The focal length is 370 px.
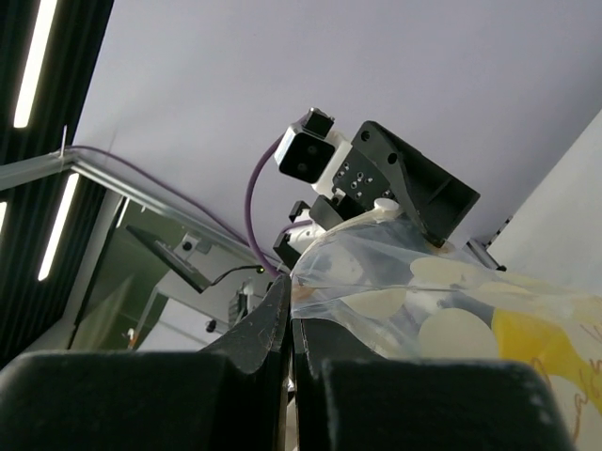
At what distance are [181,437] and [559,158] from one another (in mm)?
949

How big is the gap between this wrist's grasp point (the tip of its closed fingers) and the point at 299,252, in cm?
41.4

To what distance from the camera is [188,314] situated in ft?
9.999

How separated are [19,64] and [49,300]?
6.506 feet

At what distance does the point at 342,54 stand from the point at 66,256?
3.031m

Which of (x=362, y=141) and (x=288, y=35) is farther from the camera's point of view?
(x=288, y=35)

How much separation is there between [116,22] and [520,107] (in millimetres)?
837

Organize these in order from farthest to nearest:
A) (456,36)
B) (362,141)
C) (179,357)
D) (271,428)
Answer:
(456,36), (362,141), (271,428), (179,357)

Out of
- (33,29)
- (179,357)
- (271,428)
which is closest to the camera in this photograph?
(179,357)

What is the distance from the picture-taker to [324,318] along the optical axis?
0.097m

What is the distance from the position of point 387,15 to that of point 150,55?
0.480 meters

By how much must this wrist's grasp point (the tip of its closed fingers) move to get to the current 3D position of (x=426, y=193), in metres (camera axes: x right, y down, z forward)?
(0.091, -0.045, 0.108)

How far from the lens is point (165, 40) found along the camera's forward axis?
0.736m

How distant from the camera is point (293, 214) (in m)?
0.597

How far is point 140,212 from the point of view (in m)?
3.028

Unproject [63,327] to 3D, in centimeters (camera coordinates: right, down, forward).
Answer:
(-210.9, 87.8, 323.9)

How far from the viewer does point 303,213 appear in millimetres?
593

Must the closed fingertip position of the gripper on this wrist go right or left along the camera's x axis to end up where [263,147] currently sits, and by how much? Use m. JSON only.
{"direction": "left", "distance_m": 0.077}

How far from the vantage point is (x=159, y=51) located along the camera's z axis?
744mm

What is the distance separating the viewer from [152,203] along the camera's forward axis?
0.832 m

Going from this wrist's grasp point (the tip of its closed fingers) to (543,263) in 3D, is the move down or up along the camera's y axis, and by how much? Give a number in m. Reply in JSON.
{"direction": "down", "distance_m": 0.039}

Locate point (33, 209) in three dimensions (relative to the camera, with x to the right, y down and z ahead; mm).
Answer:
(-1735, -121, 2363)

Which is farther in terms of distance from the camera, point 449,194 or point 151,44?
point 151,44

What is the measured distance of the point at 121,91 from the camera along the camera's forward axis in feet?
2.560

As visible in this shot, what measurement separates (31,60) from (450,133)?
77.90 inches

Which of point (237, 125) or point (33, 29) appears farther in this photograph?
point (33, 29)

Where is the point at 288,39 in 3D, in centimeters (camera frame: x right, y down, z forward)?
(-2.5, -37.3, 72.3)
